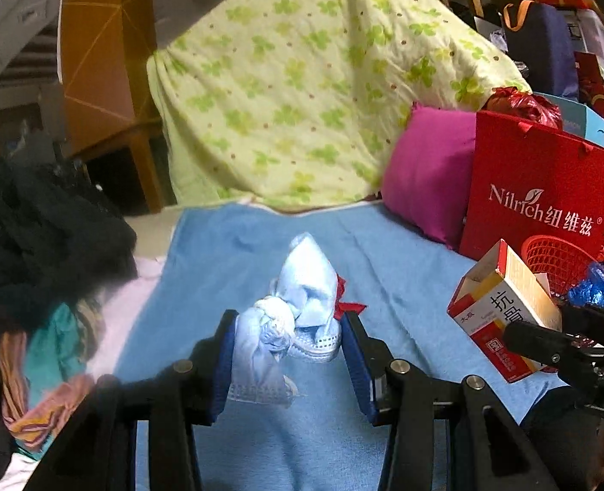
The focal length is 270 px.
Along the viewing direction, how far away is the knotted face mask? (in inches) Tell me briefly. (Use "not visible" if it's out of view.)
About 4.4 inches from the camera.
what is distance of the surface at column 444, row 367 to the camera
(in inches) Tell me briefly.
12.3 inches.
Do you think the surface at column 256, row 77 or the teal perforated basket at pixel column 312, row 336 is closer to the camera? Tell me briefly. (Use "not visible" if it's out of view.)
not visible
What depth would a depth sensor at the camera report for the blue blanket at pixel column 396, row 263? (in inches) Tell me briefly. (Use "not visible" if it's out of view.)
Roughly 21.7 inches from the viewpoint.
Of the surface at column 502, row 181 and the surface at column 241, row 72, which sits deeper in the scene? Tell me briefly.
The more distant is the surface at column 241, row 72.
